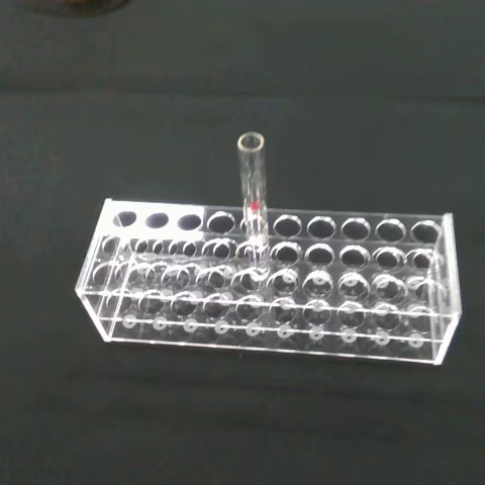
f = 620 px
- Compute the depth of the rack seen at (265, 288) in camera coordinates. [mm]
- From where the picture was taken, the rack seen at (265, 288) is about 428 mm away.
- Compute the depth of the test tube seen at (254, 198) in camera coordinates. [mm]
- From where the picture was taken, the test tube seen at (254, 198) is about 404 mm away.
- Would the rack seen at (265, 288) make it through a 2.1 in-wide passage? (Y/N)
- N
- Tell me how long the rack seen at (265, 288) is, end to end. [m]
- Tip to tip, the rack seen at (265, 288) measures about 0.248 m.
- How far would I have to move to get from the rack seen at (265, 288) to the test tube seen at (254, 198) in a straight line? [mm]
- Measured point to point, the rack seen at (265, 288) and the test tube seen at (254, 198) are 66 mm apart.
